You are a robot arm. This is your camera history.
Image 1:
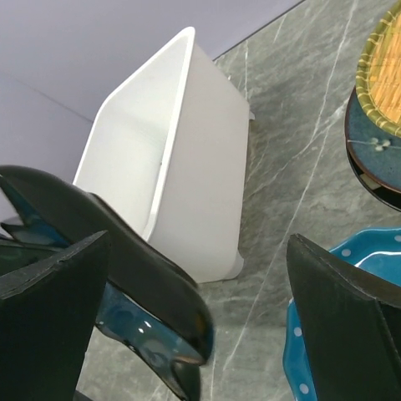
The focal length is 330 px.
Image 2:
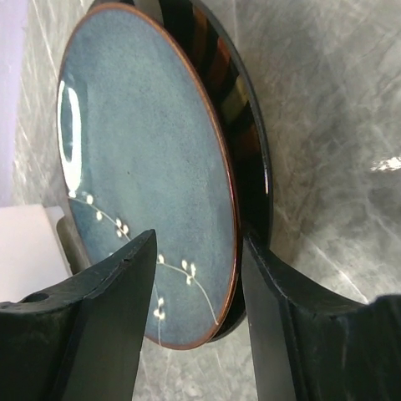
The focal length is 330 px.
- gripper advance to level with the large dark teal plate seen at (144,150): 9 cm
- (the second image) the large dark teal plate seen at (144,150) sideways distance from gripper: left: 4 cm
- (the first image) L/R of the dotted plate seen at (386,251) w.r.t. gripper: right
